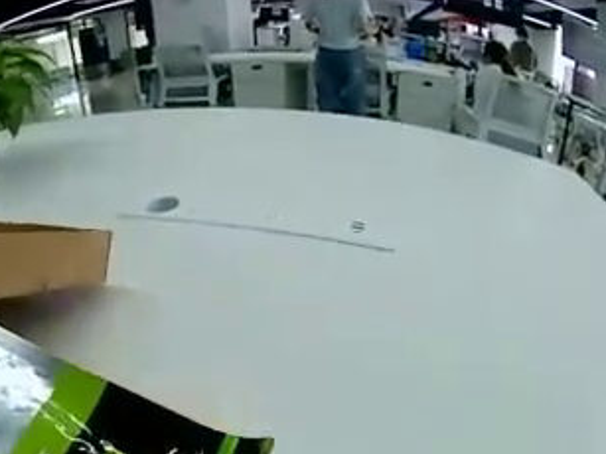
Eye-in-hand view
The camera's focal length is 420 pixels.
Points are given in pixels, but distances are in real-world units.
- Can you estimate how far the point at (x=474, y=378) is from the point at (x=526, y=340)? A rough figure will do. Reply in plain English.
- The point at (x=526, y=340) and the point at (x=474, y=378) are 7 cm apart.
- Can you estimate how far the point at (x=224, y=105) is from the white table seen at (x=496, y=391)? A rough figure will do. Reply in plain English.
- The white table seen at (x=496, y=391) and the point at (x=224, y=105) are 318 cm apart.
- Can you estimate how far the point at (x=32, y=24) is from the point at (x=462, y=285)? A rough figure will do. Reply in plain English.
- The point at (x=462, y=285) and the point at (x=32, y=24) are 693 cm apart.
